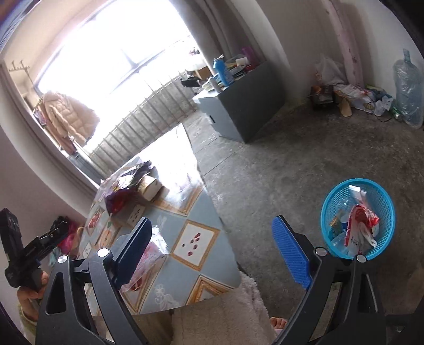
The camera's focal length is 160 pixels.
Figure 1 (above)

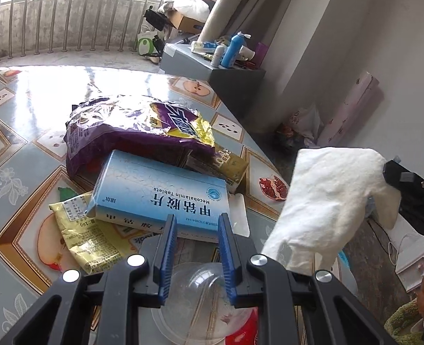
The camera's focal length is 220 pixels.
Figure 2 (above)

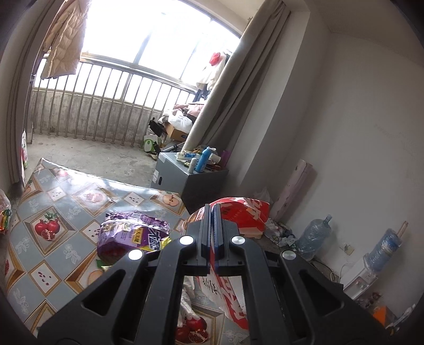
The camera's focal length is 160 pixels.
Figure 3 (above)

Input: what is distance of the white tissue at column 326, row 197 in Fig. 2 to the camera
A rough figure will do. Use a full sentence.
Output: The distance from the camera to the white tissue at column 326, row 197 in Fig. 2 is 150 mm.
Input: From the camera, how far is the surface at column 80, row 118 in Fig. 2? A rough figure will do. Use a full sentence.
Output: The distance from the camera to the surface at column 80, row 118 in Fig. 2 is 222 mm.
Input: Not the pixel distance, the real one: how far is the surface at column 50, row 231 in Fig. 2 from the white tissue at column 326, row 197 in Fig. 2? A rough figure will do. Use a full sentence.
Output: distance from the surface at column 50, row 231 in Fig. 2 to the white tissue at column 326, row 197 in Fig. 2 is roughly 249 mm
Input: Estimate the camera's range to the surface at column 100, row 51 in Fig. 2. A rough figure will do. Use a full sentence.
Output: The surface at column 100, row 51 in Fig. 2 appears at a camera distance of 1635 mm.
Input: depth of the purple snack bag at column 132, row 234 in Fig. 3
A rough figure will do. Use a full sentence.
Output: Along the camera's viewing axis, the purple snack bag at column 132, row 234 in Fig. 3 is 318 mm out.
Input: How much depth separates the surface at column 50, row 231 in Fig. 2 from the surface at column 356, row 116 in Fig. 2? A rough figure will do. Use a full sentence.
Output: The distance from the camera to the surface at column 356, row 116 in Fig. 2 exceeds that to the surface at column 50, row 231 in Fig. 2 by 1138 mm.
